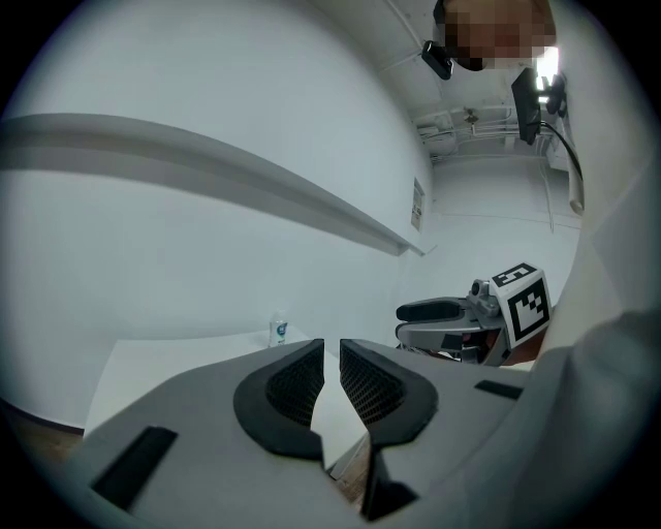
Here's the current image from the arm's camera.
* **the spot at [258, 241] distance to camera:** 2.2 feet
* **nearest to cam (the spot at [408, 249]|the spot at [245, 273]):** the spot at [245, 273]
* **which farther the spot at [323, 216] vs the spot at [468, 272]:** the spot at [468, 272]
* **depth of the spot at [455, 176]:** 6.1 feet
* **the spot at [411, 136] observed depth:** 4.6 feet
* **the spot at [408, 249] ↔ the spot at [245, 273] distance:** 5.7 feet
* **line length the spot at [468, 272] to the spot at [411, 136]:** 6.1 feet
